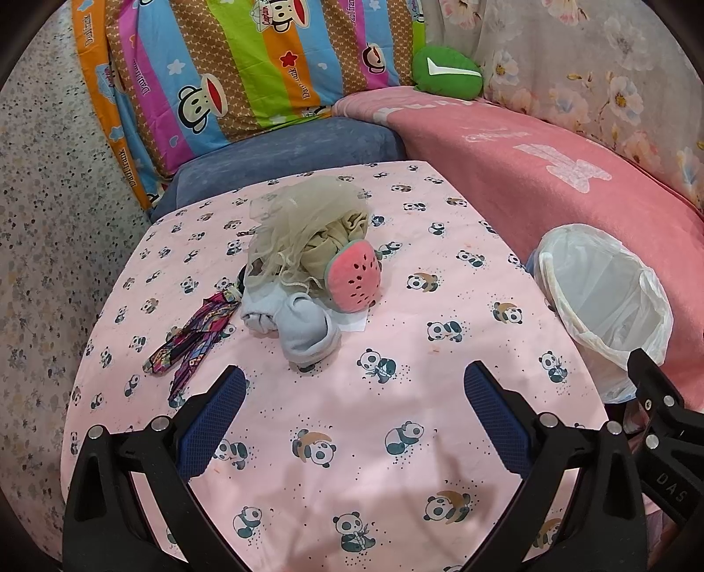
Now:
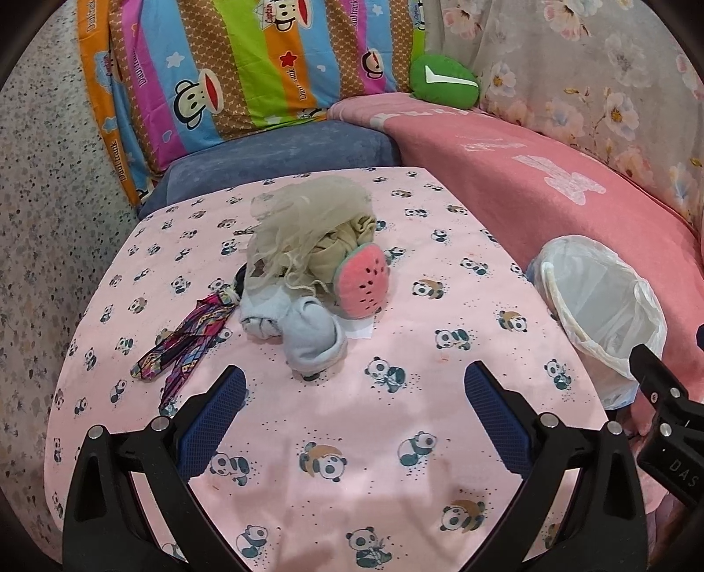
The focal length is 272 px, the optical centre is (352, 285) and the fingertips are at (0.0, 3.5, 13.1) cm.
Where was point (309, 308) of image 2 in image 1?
[299, 304]
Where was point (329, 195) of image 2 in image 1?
[319, 195]
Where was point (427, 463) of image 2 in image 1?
[413, 452]
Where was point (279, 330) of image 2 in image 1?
[275, 324]
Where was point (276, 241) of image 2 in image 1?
[272, 241]
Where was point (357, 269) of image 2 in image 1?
[346, 265]
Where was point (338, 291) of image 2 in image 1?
[329, 286]
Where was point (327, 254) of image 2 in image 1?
[318, 251]
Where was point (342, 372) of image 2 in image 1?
[335, 363]
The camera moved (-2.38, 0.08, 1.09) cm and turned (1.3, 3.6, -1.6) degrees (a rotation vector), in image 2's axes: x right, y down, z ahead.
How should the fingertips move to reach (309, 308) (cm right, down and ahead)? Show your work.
In image 1: (299, 304)
Lens distortion: small
With the camera's turn undone = (299, 304) rotated by (-1.3, -3.6, 1.6) degrees = (280, 309)
Parallax in x = 280 − 309 = -29 px
Pixels from centre = 280 − 352 = -72 px
Depth = (focal length × move right − pixels from centre × move ahead) ÷ parallax = (272 × (-2.38) − (-72) × 1.09) ÷ (-29) = (-647.36 − (-78.48)) ÷ (-29) = -568.88 ÷ (-29) = 19.6 cm
Right of the camera = (x − centre x) × depth ÷ focal length = (309 − 352) × 19.6 ÷ 272 = -3.1 cm
Down from the camera = (y − centre y) × depth ÷ focal length = (308 − 285) × 19.6 ÷ 272 = 1.7 cm
Offset = (right, down, depth) − fingertips = (-3.1, 1.7, 19.6) − (0.0, 3.5, 13.1) = (-3.1, -1.8, 6.5) cm
If I closed now, would that point be between the fingertips? no
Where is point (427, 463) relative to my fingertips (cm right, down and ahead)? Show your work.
In image 1: (413, 452)
Lens distortion: too large to triangulate
Depth ≈ 16.7 cm
Right of the camera ≈ 5.7 cm
Down from the camera ≈ 13.4 cm
Offset = (right, down, depth) − fingertips = (5.7, 13.4, 16.7) − (0.0, 3.5, 13.1) = (5.7, 9.9, 3.6) cm
If I closed now, would that point be between the fingertips? no
